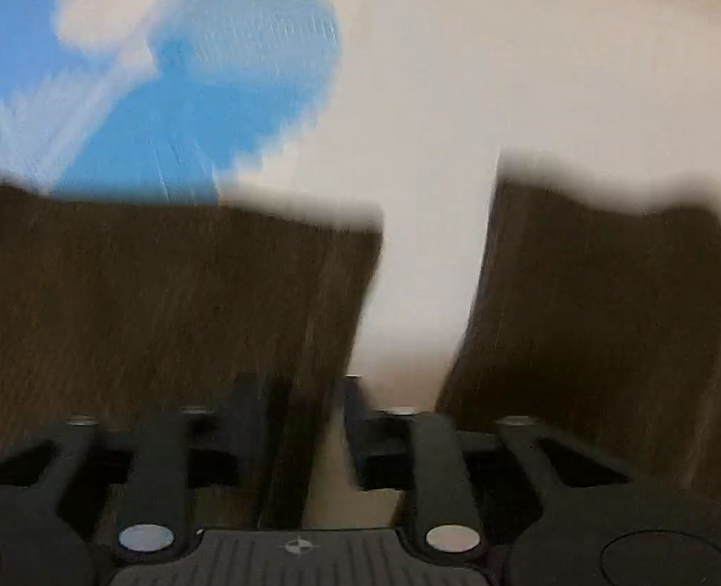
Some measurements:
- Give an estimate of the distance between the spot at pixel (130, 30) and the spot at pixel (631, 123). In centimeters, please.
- ~36.6cm
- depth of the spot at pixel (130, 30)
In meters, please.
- About 0.347m from the camera.
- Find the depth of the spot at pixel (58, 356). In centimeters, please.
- I'd estimate 17.6cm.
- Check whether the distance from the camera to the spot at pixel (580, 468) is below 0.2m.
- Yes.
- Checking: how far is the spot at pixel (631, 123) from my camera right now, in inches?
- It's roughly 9.8in from the lens.
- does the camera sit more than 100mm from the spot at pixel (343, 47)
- Yes.
